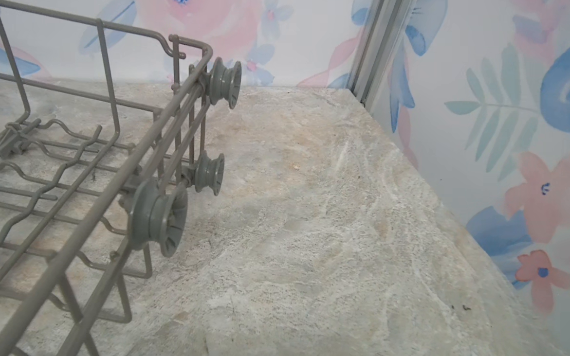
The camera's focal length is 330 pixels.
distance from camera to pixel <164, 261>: 0.209 metres.
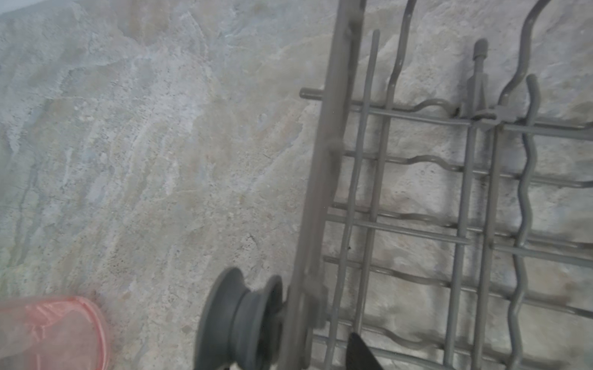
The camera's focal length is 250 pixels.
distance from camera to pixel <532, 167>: 0.138 metres.
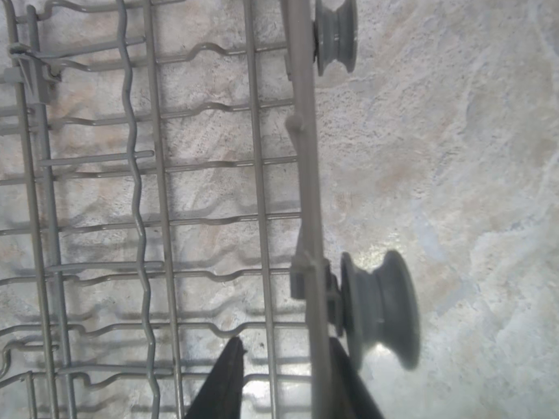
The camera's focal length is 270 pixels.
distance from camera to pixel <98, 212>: 0.169 metres.
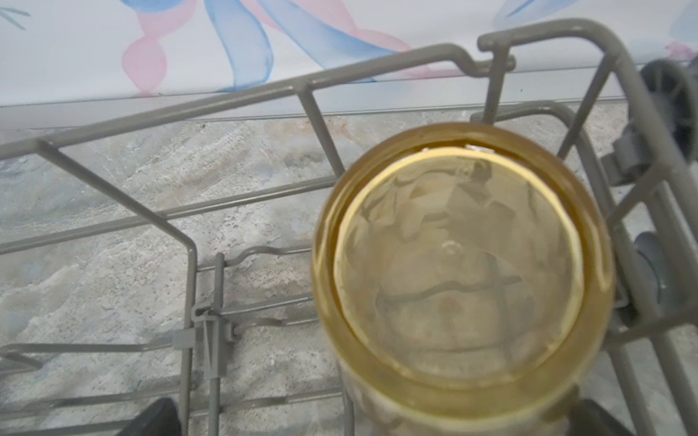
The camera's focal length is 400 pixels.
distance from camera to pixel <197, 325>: 0.196 metres.
